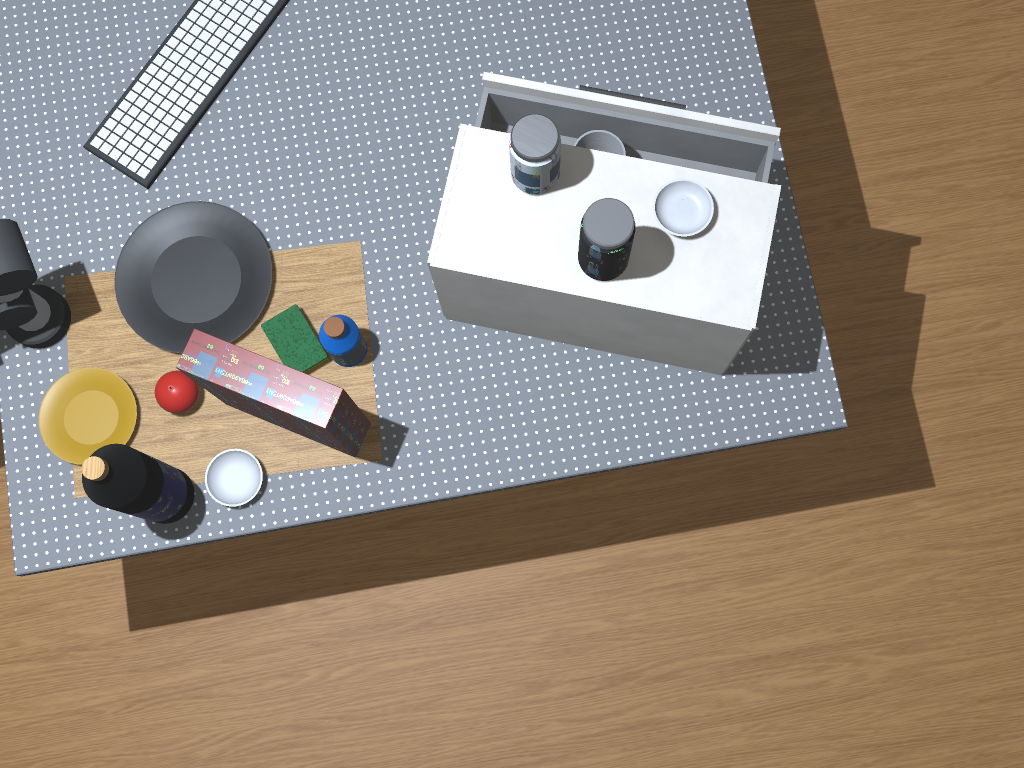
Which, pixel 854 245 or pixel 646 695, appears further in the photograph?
pixel 854 245

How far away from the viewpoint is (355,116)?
6.555ft

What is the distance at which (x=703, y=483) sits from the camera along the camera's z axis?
249.7cm

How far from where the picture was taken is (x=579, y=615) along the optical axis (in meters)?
2.45

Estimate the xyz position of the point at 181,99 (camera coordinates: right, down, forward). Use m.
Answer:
(-0.540, -0.465, 1.994)

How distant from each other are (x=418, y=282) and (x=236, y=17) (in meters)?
0.55

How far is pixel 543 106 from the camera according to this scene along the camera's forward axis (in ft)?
5.70

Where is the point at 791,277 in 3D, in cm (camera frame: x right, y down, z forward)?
(44.1, -16.8, 192.3)

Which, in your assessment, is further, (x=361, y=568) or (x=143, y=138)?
(x=361, y=568)

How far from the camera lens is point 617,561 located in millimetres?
2469

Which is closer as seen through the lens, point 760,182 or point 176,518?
point 760,182

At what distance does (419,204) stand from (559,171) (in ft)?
1.26

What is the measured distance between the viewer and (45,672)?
2.45m

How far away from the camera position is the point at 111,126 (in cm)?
198.7

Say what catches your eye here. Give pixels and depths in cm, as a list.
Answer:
- bowl [233, 477]: 187.6 cm

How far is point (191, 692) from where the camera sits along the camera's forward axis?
243.9 cm

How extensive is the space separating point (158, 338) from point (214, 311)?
9.6 centimetres

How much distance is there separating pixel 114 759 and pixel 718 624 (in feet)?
4.03
